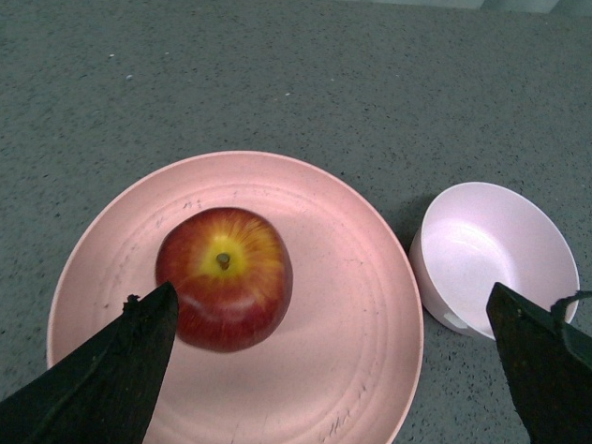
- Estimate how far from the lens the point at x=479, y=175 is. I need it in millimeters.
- It's 355mm away.
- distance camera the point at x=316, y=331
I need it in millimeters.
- The point at x=316, y=331 sits about 254mm away.
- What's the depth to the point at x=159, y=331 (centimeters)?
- The depth is 8.7cm.
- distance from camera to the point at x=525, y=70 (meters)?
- It's roughly 0.451m from the lens.
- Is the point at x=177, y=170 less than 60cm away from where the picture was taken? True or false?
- True.
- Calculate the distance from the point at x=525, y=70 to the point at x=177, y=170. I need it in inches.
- I get 17.0in.
